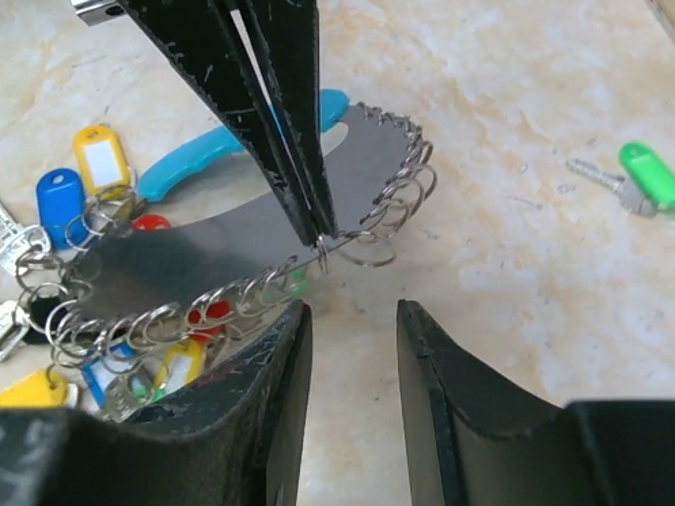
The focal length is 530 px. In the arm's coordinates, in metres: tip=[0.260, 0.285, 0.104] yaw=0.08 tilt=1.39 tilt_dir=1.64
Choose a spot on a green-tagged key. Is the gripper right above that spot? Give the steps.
Green-tagged key: at (652, 176)
Where the gripper would land: (346, 394)
Error right in the image ≈ 0.164 m
Error up in the image ≈ 0.116 m
Image right, in the arm's axes = (cos(yaw), sin(yaw)) = (cos(0.08), sin(0.08)) = (0.997, 0.080)
Image up, in the arm's axes = (-sin(yaw), cos(yaw)) = (-0.080, 0.997)
Move = error right · image right + error up · image up = 0.164 · (0.997, 0.080) + 0.116 · (-0.080, 0.997) = (0.154, 0.129) m
New position = tip + move = (0.260, 0.285) + (0.154, 0.129) = (0.414, 0.414) m
Length of the move = √(0.154² + 0.129²) = 0.201 m
Lined up (within 0.02 m)? 0.201 ≥ 0.02, so no
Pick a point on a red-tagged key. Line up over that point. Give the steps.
Red-tagged key: at (151, 222)
Where the gripper would land: (346, 394)
Error right in the image ≈ -0.097 m
Error up in the image ≈ 0.080 m
Image right, in the arm's axes = (cos(yaw), sin(yaw)) = (cos(0.08), sin(0.08)) = (0.997, 0.080)
Image up, in the arm's axes = (-sin(yaw), cos(yaw)) = (-0.080, 0.997)
Move = error right · image right + error up · image up = -0.097 · (0.997, 0.080) + 0.080 · (-0.080, 0.997) = (-0.103, 0.072) m
New position = tip + move = (0.260, 0.285) + (-0.103, 0.072) = (0.157, 0.357) m
Length of the move = √((-0.103)² + 0.072²) = 0.126 m
Already lined up (within 0.02 m)? 0.126 ≥ 0.02, so no
